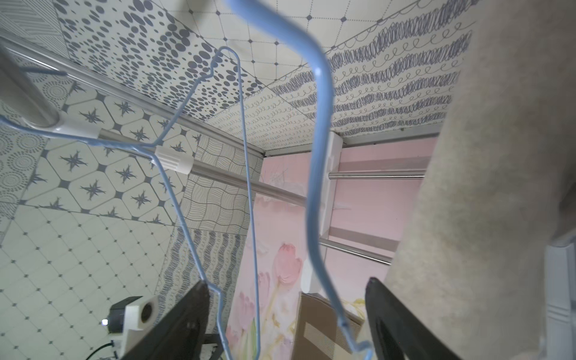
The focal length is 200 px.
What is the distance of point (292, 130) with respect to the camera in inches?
24.04

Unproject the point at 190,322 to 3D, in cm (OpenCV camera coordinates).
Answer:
(-3.7, 5.3, 7.8)

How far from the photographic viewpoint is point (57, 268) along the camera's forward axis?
50.1 centimetres

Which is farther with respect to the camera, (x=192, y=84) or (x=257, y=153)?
(x=257, y=153)

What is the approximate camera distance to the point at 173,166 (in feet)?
0.96

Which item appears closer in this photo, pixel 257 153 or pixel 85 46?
pixel 85 46

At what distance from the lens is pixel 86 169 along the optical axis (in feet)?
1.76

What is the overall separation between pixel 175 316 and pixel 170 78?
21.56 inches

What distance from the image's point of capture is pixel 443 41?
0.839ft

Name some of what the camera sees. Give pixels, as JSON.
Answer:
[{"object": "blue hanger", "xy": [313, 199]}]

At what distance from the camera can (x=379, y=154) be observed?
47.9 centimetres

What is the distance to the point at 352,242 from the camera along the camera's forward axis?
1.547 ft

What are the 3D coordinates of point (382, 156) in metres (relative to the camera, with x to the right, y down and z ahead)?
(0.227, -0.044, 0.472)

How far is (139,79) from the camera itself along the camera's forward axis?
51.5 centimetres

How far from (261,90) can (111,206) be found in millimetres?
525

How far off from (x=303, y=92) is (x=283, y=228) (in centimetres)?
40.0

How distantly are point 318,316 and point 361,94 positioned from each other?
0.47 m

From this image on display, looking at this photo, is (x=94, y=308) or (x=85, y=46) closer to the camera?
(x=85, y=46)
